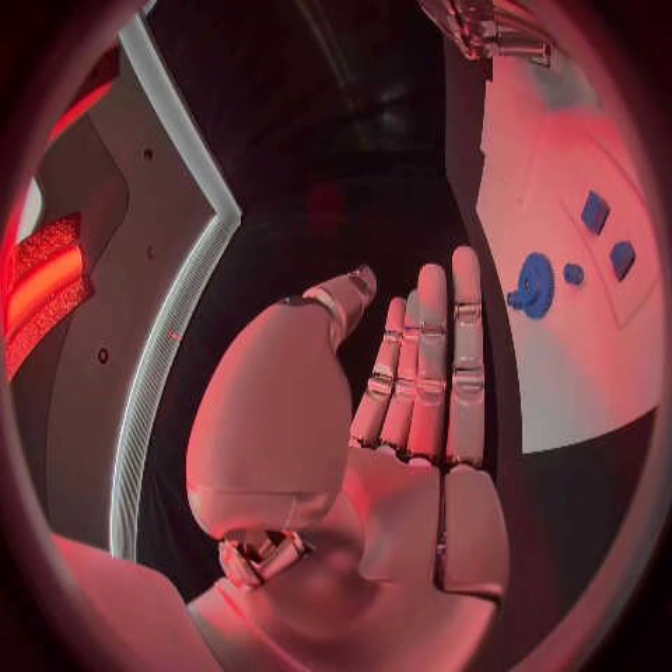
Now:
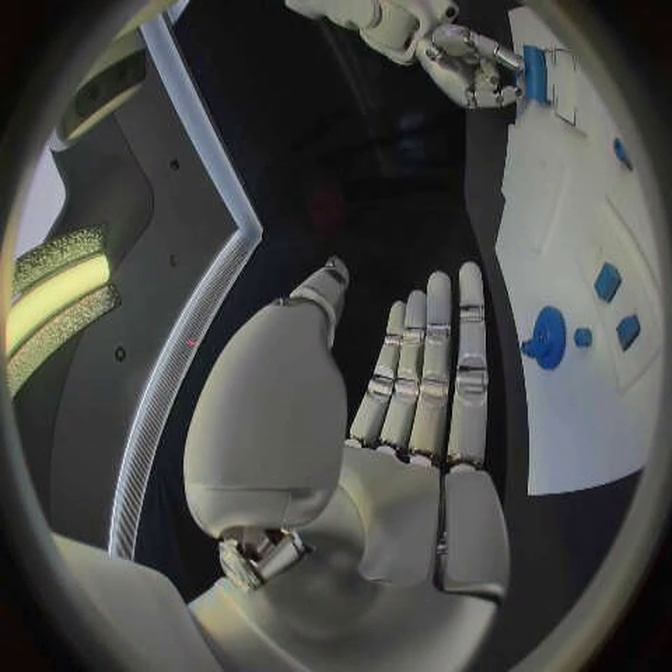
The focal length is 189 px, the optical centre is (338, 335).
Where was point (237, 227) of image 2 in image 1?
[214, 213]
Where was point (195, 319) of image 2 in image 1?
[176, 311]
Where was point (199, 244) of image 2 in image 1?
[177, 233]
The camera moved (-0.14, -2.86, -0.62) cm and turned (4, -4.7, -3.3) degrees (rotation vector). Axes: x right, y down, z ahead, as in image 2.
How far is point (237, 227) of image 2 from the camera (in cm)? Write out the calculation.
In image 1: (214, 213)
Lens distortion: too large to triangulate
Estimated depth ≈ 132.2 cm
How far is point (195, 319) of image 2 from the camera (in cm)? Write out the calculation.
In image 1: (176, 311)
Lens distortion: too large to triangulate
Estimated depth ≈ 109.6 cm
